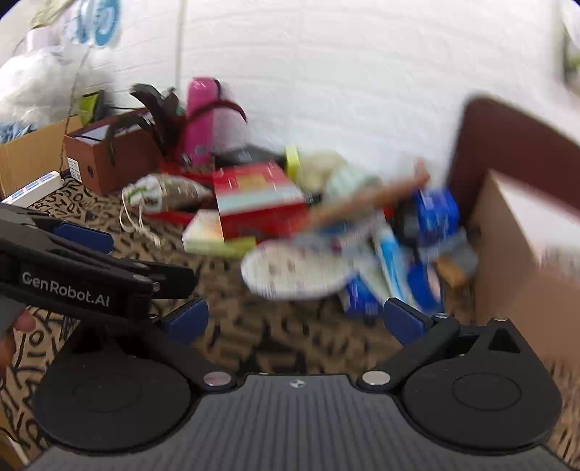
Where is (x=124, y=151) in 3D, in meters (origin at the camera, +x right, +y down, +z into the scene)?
(-0.334, -0.162, 0.431)

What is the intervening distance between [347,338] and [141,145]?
508mm

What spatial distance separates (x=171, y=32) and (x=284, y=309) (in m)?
0.728

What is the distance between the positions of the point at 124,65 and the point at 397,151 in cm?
86.3

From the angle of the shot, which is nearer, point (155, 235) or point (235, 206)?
point (235, 206)

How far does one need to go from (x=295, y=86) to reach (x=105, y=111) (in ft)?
2.294

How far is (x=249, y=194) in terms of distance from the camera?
0.323 m

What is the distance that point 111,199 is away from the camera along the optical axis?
41.6 cm

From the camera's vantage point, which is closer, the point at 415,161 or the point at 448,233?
the point at 448,233

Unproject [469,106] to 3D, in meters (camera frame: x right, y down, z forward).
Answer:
(0.283, -0.213, 0.344)

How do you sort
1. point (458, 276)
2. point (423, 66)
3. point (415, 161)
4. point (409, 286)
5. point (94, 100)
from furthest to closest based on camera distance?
point (94, 100) → point (415, 161) → point (423, 66) → point (458, 276) → point (409, 286)

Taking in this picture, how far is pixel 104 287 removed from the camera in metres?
0.075

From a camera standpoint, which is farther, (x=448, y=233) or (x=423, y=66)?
(x=423, y=66)

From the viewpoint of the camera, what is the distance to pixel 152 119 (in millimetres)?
404

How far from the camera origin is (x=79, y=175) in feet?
1.449

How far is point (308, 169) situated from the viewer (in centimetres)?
40.3

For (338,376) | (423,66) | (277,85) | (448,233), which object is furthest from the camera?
(277,85)

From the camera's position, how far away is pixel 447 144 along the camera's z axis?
1.330 ft

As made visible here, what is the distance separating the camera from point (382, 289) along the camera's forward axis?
0.272 metres

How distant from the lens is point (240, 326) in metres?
0.241

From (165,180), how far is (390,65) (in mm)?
414

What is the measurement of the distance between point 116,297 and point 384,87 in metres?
0.483

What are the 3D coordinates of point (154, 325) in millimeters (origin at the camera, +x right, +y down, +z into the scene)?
(-50, 32, 82)
